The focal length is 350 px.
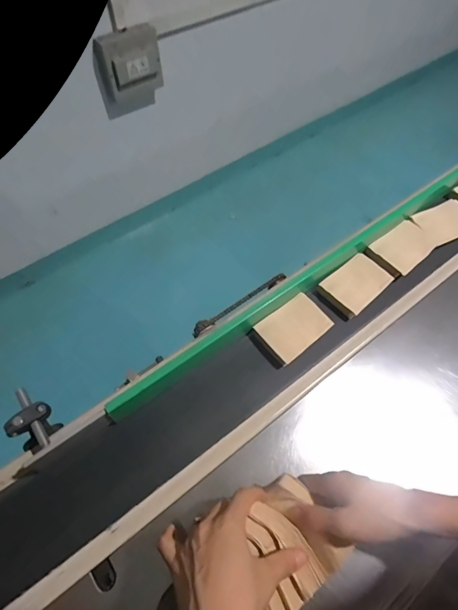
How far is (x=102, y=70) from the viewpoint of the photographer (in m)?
1.202

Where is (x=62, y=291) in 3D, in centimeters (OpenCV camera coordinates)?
(-57.8, -4.6, 122.1)

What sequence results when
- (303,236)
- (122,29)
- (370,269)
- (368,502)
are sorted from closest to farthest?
(368,502) → (370,269) → (122,29) → (303,236)

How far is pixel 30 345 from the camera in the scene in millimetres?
1175

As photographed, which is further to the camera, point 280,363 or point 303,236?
point 303,236

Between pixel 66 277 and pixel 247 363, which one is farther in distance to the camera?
pixel 66 277

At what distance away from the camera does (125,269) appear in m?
1.338

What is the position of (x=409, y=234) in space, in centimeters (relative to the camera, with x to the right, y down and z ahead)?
(32.0, -12.4, 62.2)

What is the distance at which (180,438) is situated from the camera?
54.6cm

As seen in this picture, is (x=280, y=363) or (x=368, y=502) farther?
(x=280, y=363)

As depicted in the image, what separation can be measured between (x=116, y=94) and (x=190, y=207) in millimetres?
1011

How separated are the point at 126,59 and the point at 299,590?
1417 millimetres

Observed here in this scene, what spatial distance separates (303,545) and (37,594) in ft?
0.980

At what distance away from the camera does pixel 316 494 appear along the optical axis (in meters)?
0.386

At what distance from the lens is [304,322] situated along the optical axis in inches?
21.12

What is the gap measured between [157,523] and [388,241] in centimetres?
55.6

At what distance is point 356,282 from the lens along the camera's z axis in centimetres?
57.2

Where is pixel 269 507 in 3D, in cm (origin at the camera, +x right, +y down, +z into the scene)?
(4.3, 21.8, 38.0)

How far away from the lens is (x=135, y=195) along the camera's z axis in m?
1.622

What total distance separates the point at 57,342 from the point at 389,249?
108.0cm

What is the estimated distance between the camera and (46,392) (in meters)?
1.180

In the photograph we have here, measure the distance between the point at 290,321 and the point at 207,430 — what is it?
21.9 centimetres

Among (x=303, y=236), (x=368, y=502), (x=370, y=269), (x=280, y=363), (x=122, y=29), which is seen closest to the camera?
(x=368, y=502)
